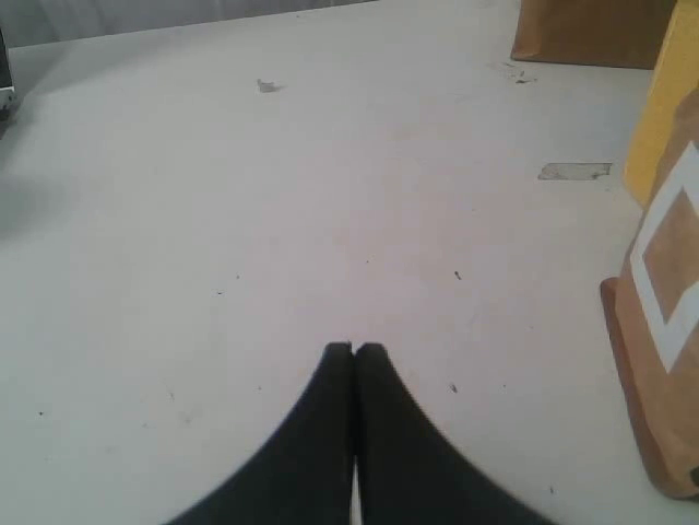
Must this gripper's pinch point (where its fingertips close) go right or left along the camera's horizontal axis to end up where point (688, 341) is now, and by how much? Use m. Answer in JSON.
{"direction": "right", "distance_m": 0.124}

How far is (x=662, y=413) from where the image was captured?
0.723 feet

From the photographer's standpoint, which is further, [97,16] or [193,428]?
[97,16]

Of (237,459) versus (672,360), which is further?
(237,459)

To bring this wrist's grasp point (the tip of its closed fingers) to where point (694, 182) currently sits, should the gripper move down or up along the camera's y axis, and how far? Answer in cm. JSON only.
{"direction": "up", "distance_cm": 5.3}

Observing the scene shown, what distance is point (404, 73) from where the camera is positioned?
21.01 inches

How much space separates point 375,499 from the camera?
66 millimetres

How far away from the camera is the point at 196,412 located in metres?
0.26

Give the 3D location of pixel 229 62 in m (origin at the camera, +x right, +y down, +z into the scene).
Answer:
(-0.127, -0.189, 0.584)

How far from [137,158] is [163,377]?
0.23 m

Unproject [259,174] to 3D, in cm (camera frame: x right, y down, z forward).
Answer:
(-6.8, -4.9, 41.6)

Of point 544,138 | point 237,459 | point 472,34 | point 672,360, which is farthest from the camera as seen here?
point 472,34

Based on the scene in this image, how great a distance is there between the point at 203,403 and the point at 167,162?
0.775ft

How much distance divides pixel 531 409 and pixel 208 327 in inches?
6.82

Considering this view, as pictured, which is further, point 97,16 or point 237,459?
point 97,16

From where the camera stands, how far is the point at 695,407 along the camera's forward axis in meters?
0.20

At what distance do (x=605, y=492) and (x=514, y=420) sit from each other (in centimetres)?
4.4

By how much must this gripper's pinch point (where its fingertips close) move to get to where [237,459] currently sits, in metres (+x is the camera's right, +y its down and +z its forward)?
(-0.051, 0.067, 0.122)

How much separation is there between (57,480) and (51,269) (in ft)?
0.50

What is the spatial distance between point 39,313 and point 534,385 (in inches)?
10.95

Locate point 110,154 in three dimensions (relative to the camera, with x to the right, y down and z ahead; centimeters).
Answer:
(-19.8, -7.0, 45.3)

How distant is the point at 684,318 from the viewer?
0.676 ft

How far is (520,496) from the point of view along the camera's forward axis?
22.2 centimetres

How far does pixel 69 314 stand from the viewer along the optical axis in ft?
1.04

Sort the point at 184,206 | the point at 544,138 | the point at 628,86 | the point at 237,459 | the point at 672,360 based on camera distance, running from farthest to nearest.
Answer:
the point at 628,86, the point at 544,138, the point at 184,206, the point at 237,459, the point at 672,360

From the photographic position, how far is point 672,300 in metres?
0.22

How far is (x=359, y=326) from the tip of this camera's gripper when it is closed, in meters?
0.18
